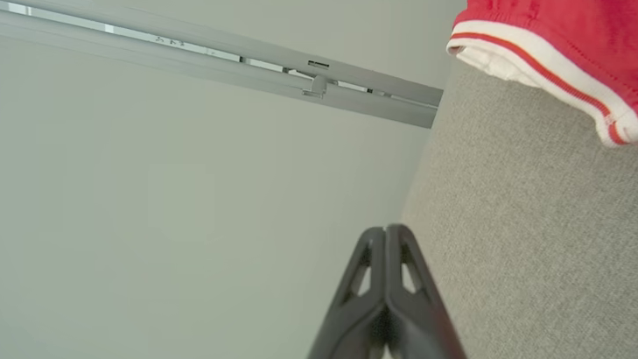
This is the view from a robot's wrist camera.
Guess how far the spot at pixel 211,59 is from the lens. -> The depth is 0.731 m.
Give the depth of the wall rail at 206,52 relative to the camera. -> That's 0.732 m.
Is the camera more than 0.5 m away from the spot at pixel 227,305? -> yes
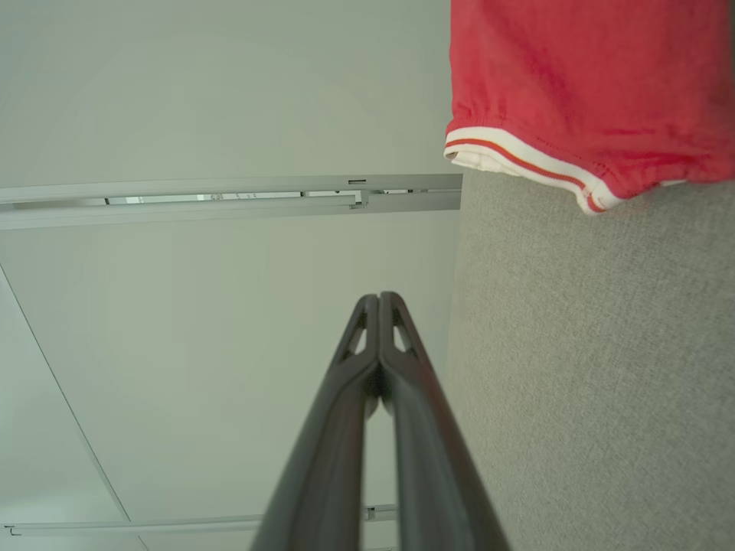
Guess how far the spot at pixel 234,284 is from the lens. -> The depth is 0.822 m.
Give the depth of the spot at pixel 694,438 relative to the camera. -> That's 0.147 m.
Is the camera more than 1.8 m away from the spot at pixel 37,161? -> no
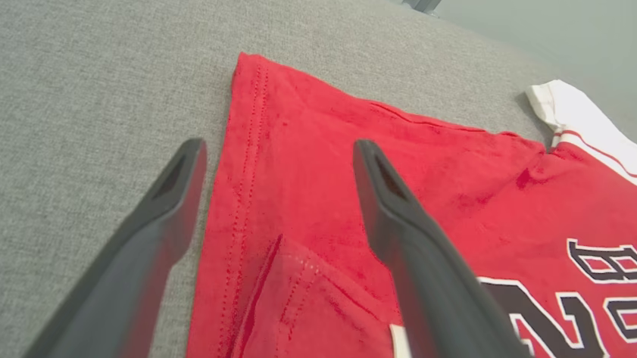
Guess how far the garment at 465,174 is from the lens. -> The depth is 0.226 m.
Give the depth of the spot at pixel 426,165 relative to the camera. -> That's 0.228 m.
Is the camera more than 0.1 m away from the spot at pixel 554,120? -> yes
